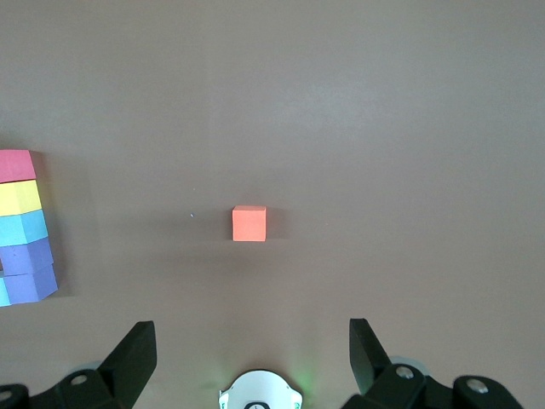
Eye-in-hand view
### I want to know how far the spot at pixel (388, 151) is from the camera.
~66.1 centimetres

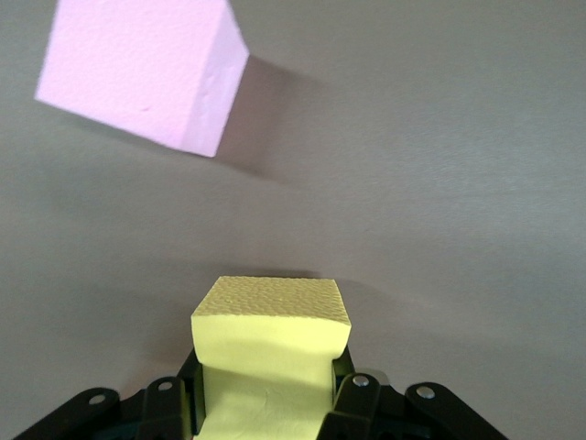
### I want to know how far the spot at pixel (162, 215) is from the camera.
~20.4 centimetres

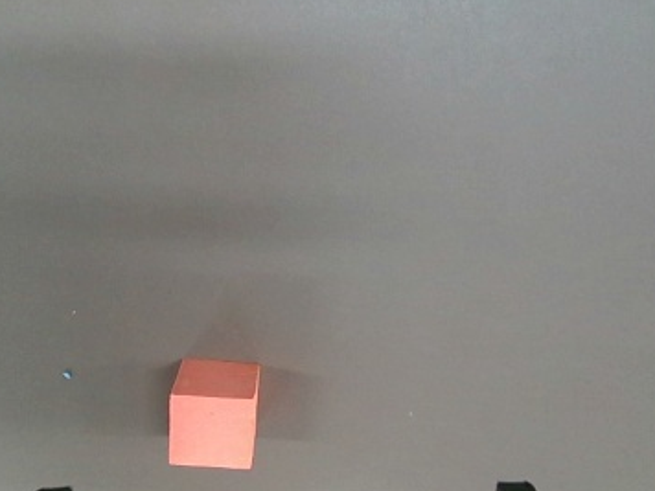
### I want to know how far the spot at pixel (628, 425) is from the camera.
~60.2 centimetres

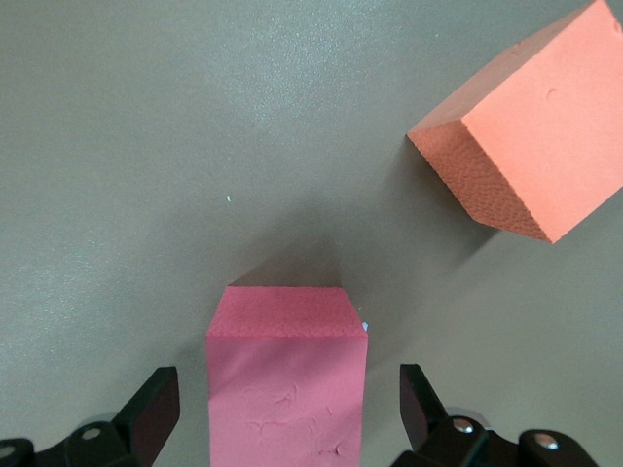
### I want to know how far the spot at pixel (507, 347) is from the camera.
~21.1 centimetres

